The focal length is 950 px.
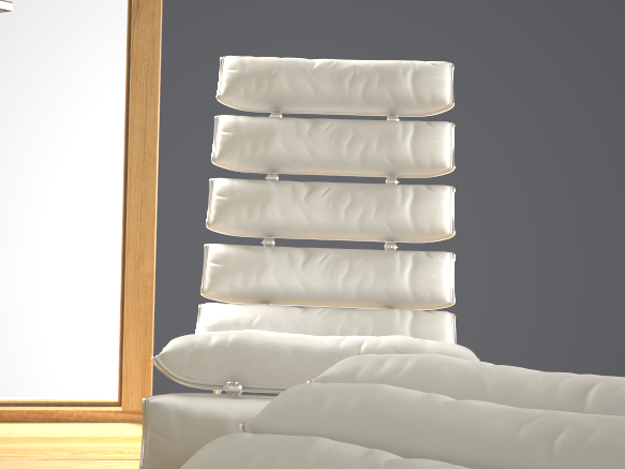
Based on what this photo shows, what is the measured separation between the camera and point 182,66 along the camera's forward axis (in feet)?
8.52

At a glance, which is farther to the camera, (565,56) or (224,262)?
(565,56)

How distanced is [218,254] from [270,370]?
1.93 ft

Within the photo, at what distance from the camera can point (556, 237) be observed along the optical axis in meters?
2.77

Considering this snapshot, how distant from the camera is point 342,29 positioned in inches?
105

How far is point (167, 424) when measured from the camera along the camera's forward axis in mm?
1503

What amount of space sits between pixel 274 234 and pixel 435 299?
0.40 metres

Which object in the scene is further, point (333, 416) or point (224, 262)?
point (224, 262)

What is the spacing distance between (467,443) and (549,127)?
6.35ft

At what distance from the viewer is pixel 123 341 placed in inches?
102

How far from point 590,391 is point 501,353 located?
66.9 inches

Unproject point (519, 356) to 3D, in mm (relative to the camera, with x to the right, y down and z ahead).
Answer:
(603, 356, 2770)

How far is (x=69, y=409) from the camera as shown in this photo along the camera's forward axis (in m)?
2.59

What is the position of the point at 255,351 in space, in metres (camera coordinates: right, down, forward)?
(-0.10, 0.20, 1.60)

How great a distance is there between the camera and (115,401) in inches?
104

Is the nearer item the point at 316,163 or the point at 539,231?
the point at 316,163

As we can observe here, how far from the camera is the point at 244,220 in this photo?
2156 mm

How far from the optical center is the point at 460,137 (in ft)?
8.91

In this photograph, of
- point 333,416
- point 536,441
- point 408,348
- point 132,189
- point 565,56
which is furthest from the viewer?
point 565,56

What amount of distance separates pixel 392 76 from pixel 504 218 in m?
0.70

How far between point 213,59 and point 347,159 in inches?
24.4

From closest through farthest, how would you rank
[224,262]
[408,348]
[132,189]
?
[408,348] < [224,262] < [132,189]

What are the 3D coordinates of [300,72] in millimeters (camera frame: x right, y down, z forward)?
(-28, -384, 2254)
